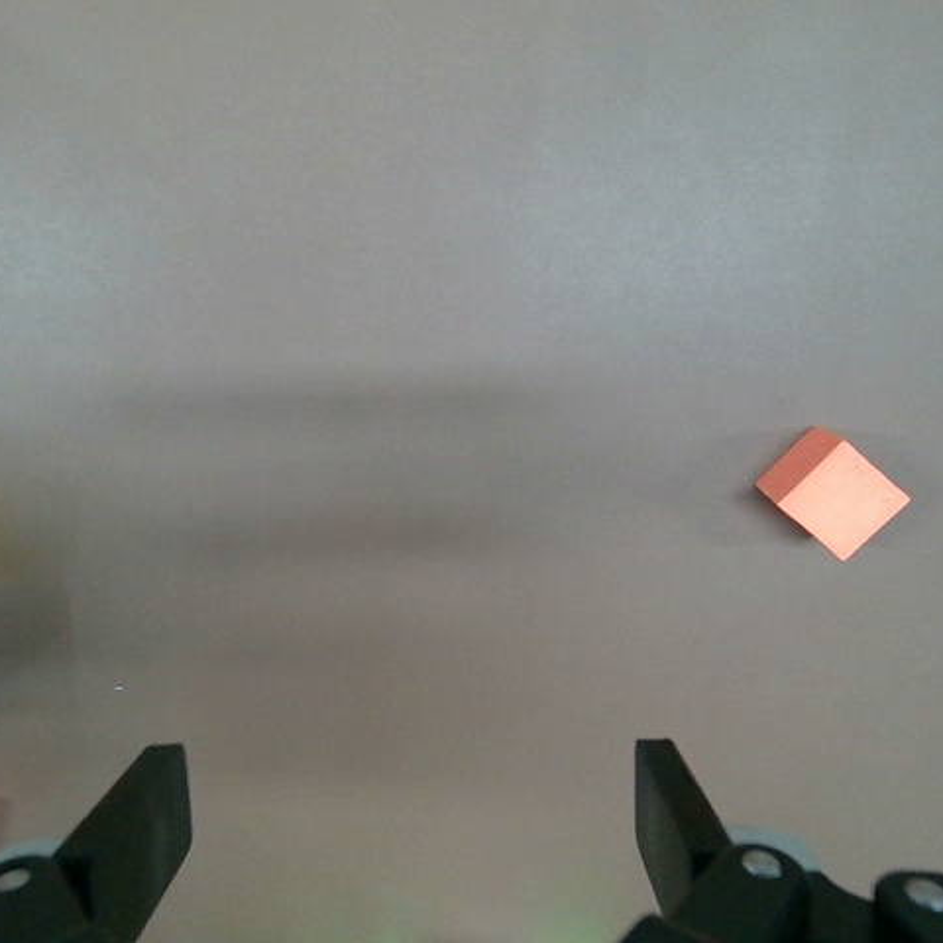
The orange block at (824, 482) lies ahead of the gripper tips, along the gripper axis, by 34.1 cm.
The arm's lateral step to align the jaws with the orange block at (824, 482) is 25.3 cm to the right.
